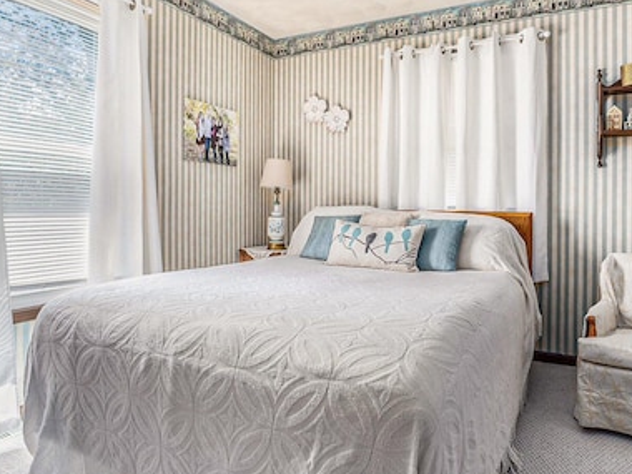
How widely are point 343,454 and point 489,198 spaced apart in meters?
2.56

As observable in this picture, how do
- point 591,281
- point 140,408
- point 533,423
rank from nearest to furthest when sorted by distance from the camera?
1. point 140,408
2. point 533,423
3. point 591,281

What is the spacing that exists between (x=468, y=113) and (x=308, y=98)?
1.41 metres

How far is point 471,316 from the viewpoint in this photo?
5.11 ft

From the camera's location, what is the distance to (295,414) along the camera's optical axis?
4.03ft

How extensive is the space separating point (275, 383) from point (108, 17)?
2451 mm

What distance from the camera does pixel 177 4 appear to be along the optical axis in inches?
127

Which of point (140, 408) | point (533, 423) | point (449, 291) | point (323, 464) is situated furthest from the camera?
point (533, 423)

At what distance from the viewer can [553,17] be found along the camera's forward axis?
312 cm

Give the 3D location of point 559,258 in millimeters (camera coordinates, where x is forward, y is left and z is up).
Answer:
(3180, -1717, -147)

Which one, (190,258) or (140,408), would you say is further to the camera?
(190,258)

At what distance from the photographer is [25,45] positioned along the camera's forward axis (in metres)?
2.48

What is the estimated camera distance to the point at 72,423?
173cm

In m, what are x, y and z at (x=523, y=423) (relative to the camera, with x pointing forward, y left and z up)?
(2.35, -1.06, -0.94)

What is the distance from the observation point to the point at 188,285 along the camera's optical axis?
201 centimetres

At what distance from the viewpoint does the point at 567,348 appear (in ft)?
10.5

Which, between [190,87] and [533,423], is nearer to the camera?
[533,423]

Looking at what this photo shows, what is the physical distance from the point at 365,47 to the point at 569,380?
2.88m

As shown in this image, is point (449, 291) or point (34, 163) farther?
point (34, 163)

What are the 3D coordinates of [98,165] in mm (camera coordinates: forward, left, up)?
(2718, 1205, 409)

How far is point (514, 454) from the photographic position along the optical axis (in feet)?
6.41

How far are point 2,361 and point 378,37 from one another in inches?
128

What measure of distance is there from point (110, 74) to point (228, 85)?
1136mm
